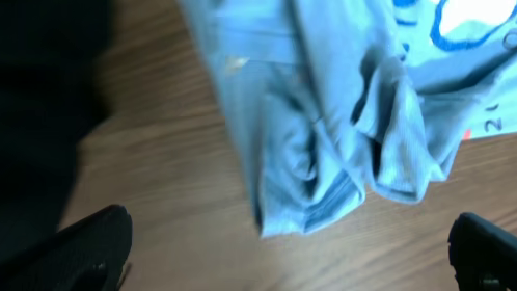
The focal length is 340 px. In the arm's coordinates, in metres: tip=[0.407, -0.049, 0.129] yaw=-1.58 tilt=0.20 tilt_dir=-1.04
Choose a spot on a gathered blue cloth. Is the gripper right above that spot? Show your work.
Gathered blue cloth: at (397, 42)
Spot straight below the gripper: (257, 94)
Offset right in the picture ~ 0.081 m
Offset up in the picture ~ 0.032 m
Picture right, in the arm's axes = (cos(yaw), sin(yaw)) = (cos(-1.58), sin(-1.58)) = (-0.009, -1.000)
Picture up, in the arm's axes = (-sin(yaw), cos(yaw)) = (1.000, -0.009)
Move = offset right * picture right + offset up * picture up = 0.081 * (-0.009, -1.000) + 0.032 * (1.000, -0.009) = (0.031, -0.081) m
Target = tip + move = (0.407, -0.049) + (0.031, -0.081) = (0.438, -0.130) m
Length of the move = sqrt(0.031**2 + (-0.081)**2) = 0.087 m
Lined up (within 0.02 m)? 0.087 >= 0.02, so no
